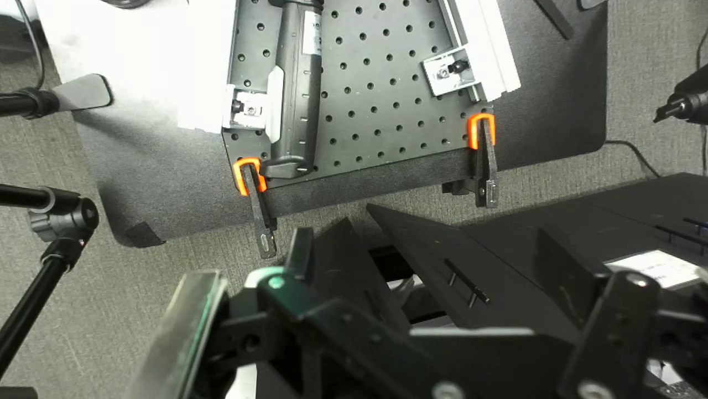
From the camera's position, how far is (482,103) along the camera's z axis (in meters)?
0.47

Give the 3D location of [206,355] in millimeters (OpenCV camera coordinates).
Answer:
(-34, 35, 92)

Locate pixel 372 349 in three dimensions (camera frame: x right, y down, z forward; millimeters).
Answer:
(4, 30, 82)

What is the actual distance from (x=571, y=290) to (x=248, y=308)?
104 mm

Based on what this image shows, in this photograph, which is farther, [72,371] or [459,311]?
[72,371]

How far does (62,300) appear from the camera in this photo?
122.3 cm

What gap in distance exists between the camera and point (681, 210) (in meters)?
1.11

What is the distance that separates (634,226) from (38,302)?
124.2cm

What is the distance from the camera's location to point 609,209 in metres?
1.22

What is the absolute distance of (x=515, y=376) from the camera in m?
0.08

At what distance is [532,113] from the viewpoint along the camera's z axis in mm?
483

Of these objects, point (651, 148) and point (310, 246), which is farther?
point (651, 148)

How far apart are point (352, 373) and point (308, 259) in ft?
0.17

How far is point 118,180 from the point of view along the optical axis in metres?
0.43

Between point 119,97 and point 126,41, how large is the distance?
5.6 cm

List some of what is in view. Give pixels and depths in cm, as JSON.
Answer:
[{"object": "perforated plate", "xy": [381, 71], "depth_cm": 43.8}, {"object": "cabinet doors", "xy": [432, 249], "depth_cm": 88.5}]

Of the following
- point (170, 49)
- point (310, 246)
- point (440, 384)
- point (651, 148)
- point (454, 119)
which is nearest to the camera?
point (440, 384)

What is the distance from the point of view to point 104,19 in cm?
39.4
